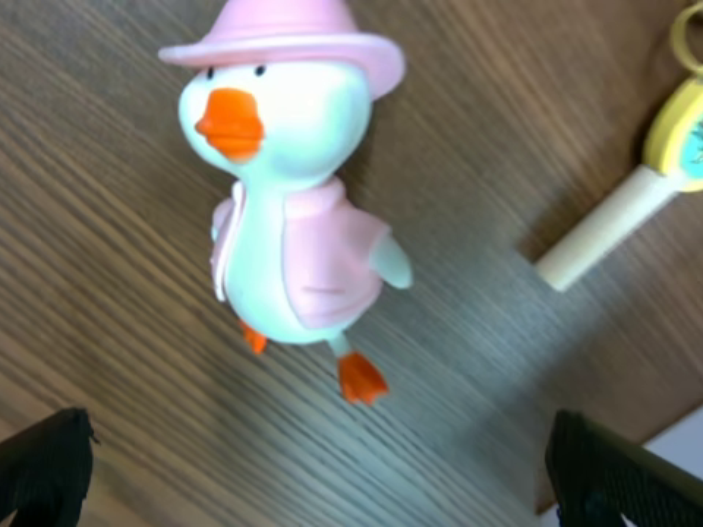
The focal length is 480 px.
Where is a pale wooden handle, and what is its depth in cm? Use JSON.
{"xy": [649, 189], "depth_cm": 16.5}
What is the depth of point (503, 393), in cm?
22.2
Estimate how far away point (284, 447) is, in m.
0.228
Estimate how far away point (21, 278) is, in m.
0.182
